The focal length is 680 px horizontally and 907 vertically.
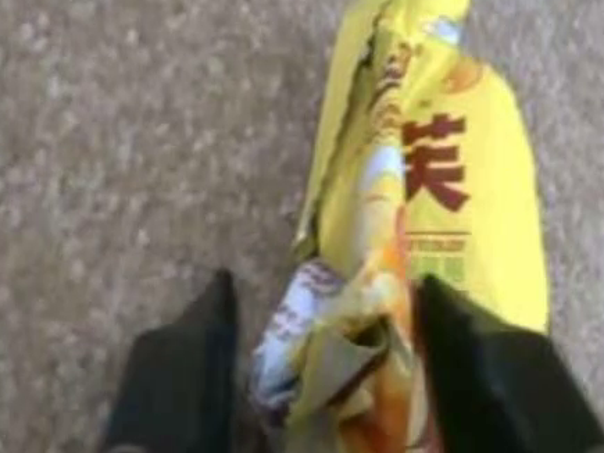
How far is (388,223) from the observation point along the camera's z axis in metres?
0.127

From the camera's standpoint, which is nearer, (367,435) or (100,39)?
(367,435)

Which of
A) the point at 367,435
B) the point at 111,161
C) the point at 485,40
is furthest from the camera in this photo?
the point at 485,40

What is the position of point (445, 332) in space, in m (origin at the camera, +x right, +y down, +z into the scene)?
(0.023, 0.013, 0.112)

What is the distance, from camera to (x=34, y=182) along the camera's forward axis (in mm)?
128

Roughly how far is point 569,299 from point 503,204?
0.082 m

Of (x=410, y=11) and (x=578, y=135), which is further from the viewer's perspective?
(x=578, y=135)

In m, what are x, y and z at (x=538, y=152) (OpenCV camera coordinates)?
(0.080, -0.018, 0.238)

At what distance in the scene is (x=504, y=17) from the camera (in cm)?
25.6

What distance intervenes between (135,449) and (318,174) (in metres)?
0.078

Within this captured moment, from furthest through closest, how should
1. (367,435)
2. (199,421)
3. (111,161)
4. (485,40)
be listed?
(485,40)
(111,161)
(367,435)
(199,421)

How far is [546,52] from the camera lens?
268 millimetres

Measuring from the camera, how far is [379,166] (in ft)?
0.448

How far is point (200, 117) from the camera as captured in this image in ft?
0.515

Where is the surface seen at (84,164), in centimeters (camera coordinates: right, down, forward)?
(-4.4, -0.9, 13.5)

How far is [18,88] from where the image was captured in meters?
0.133

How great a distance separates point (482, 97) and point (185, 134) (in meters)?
0.067

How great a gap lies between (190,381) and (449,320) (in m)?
0.044

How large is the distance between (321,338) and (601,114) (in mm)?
210

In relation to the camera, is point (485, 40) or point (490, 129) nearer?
point (490, 129)

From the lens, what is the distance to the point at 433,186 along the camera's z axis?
14.7 centimetres

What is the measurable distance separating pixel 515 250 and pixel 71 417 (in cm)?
9.6

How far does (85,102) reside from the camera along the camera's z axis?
0.461ft
